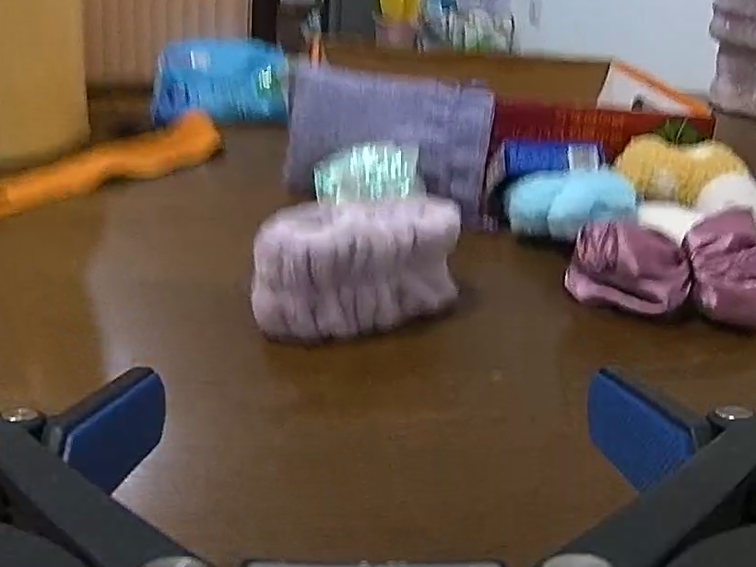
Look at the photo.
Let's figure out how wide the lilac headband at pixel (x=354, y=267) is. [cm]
It's about 6.3 centimeters across.

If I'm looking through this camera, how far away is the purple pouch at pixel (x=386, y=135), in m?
About 0.441 meters from the camera.

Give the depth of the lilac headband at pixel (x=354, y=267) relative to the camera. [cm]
Its depth is about 30.8 centimeters.

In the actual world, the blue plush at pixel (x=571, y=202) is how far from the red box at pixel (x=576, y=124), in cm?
Approximately 12.3 centimeters.

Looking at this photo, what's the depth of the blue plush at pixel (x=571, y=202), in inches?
Somewhere near 15.9 inches.

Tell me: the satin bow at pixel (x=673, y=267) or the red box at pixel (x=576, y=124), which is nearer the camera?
The satin bow is closer.

